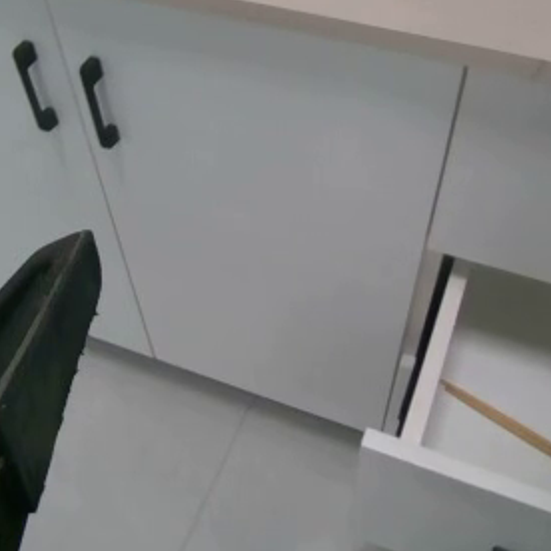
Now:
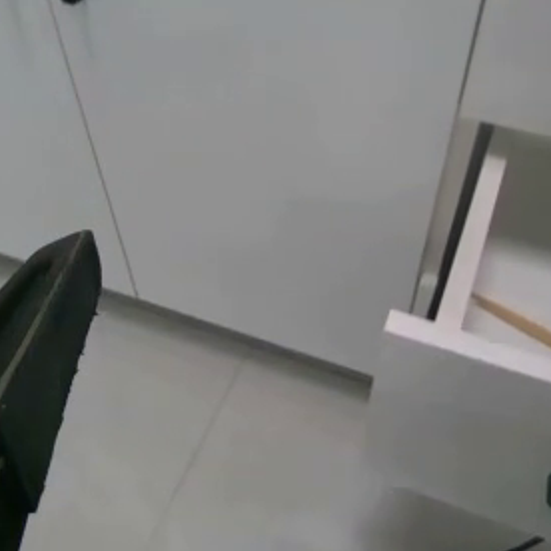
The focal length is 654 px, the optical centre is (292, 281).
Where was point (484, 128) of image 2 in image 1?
[446, 258]
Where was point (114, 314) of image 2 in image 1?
[133, 367]
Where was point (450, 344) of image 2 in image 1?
[412, 458]
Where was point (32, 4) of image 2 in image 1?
[74, 141]
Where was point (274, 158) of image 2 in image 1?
[276, 266]
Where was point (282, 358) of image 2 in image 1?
[281, 407]
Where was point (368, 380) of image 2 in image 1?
[356, 435]
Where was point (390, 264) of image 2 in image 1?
[373, 349]
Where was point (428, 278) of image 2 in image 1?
[407, 359]
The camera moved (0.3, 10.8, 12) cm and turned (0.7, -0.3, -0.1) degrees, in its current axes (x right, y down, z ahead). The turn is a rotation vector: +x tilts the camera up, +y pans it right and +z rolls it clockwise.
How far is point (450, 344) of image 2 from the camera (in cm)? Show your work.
In image 1: (412, 458)
Lens distortion: small
Without the rotation = (412, 458) rotated by (-0.7, 0.3, 0.1) degrees = (416, 467)
Parallax in y = 467 − 344 = 123 px
Pixels from centre = 467 − 281 = 186 px
Depth = (focal length × move down − pixels from centre × move ahead) ÷ parallax = (654 × 10.8 − 186 × 12) ÷ 123 = (7063.2 − 2232) ÷ 123 = 4831.2 ÷ 123 = 39.3 cm
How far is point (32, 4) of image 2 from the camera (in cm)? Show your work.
In image 1: (74, 141)
Lens distortion: small
Without the rotation = (74, 141) rotated by (-0.7, 0.3, 0.1) degrees = (79, 149)
Parallax in y = 149 − 4 = 145 px
Pixels from centre = 149 − 281 = -132 px
Depth = (focal length × move down − pixels from centre × move ahead) ÷ parallax = (654 × 10.8 − (-132) × 12) ÷ 145 = (7063.2 − (-1584)) ÷ 145 = 8647.2 ÷ 145 = 59.6 cm
